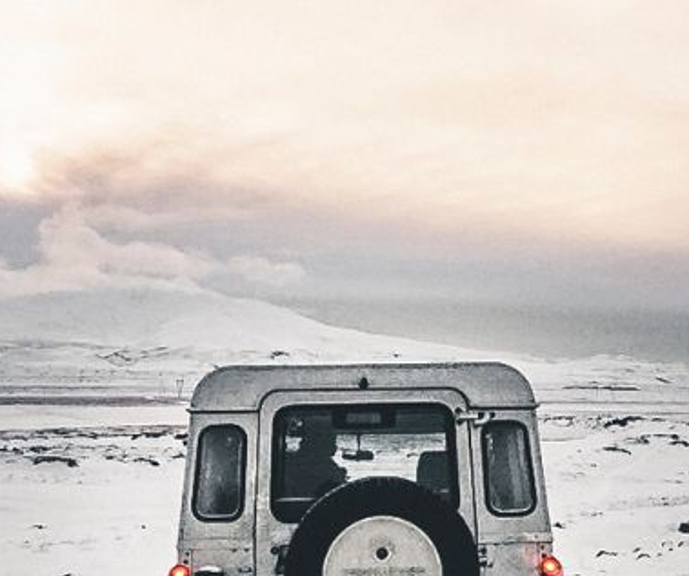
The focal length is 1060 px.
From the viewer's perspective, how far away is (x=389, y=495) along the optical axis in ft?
20.1

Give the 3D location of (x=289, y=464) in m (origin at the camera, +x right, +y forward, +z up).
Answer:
(-0.36, 7.15, -1.20)

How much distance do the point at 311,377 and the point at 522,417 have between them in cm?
142

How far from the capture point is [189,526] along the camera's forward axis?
6.78 m

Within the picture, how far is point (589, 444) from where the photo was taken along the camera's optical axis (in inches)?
1725

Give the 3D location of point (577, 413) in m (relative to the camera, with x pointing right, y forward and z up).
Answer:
(17.13, 76.52, -9.28)

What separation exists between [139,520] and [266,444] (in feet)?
58.8

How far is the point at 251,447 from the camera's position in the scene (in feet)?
22.7

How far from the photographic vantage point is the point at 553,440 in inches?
1874

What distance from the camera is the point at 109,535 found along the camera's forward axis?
21.6 meters

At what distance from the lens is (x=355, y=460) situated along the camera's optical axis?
25.6 ft

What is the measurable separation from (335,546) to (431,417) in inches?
49.2

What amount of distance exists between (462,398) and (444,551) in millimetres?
1207

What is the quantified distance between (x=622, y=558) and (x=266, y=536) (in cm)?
1364

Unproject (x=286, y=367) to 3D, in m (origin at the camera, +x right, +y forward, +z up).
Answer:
(-0.39, 7.40, -0.57)

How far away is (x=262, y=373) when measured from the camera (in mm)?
7167

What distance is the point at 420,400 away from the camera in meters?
6.95
